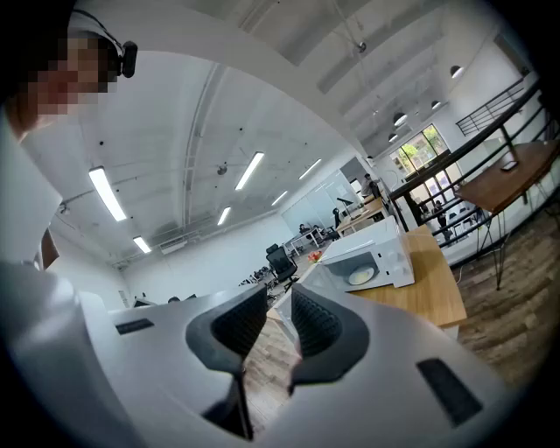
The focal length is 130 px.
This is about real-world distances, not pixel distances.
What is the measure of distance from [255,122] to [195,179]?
1.995 m

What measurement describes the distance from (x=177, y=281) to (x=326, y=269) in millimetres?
5228

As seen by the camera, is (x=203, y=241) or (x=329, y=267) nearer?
(x=329, y=267)

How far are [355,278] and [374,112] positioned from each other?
5441 millimetres

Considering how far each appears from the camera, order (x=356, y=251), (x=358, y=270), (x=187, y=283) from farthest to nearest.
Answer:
1. (x=187, y=283)
2. (x=358, y=270)
3. (x=356, y=251)

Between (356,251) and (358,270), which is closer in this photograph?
(356,251)

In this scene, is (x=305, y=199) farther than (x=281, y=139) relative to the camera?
Yes

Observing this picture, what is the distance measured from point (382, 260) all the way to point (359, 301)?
595 mm

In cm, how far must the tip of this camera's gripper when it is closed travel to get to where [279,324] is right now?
102.4

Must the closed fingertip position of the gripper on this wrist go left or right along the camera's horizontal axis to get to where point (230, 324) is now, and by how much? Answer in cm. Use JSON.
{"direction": "left", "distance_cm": 2.3}

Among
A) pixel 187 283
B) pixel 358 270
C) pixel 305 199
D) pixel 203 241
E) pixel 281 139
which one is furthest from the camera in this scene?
pixel 305 199

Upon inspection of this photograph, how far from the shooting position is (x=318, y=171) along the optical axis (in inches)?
214.04

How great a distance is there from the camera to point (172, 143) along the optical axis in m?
1.696

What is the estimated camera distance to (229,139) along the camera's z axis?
2.512 meters

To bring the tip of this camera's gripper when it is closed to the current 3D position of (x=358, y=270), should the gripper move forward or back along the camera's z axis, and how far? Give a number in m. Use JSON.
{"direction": "forward", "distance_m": 0.601}

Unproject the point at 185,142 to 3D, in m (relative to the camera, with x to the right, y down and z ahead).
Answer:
(-1.675, -1.404, 1.831)

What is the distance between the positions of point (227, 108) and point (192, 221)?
13.301 feet

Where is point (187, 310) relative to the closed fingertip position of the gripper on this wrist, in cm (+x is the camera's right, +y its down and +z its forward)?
(-4.5, -0.3, -4.9)

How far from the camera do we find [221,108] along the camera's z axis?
1.776m

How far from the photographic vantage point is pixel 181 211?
3381mm

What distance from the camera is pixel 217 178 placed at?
3347mm

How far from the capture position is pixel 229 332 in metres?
0.063

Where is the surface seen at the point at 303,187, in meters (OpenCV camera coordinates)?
(1.031, -1.567, 5.943)

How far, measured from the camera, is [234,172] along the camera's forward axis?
11.720 ft

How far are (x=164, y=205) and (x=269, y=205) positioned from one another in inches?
175.27

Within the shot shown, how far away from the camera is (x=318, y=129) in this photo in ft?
11.916

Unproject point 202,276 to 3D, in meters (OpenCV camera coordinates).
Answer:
(-2.856, 1.991, 4.222)
